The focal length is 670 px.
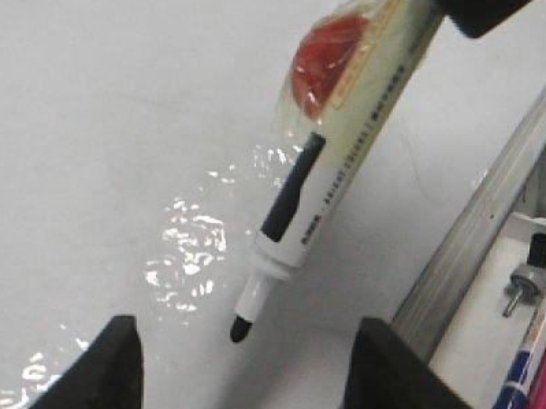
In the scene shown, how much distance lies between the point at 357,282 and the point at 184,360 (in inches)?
3.50

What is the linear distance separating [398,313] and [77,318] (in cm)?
13.8

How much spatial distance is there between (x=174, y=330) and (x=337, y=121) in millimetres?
100

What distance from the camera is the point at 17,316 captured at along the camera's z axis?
19.6cm

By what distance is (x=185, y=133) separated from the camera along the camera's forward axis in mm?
256

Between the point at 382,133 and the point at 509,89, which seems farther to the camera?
the point at 509,89

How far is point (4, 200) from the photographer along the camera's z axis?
0.676ft

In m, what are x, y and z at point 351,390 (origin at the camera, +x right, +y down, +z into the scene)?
(0.012, 0.030, 0.110)

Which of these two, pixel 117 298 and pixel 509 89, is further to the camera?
pixel 509 89

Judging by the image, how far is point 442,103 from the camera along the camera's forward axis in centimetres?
36.8

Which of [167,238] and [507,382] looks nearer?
[167,238]

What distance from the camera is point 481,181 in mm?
361

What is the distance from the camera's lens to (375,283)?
28.6cm

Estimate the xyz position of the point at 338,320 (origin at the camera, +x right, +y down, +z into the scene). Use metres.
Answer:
(0.025, 0.045, 0.266)

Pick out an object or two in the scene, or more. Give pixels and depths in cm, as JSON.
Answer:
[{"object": "tray", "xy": [464, 350], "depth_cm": 49.3}]

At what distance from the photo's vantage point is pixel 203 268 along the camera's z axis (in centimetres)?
23.8

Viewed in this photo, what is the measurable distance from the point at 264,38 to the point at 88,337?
15.9cm

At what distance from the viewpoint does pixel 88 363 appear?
3.70 inches
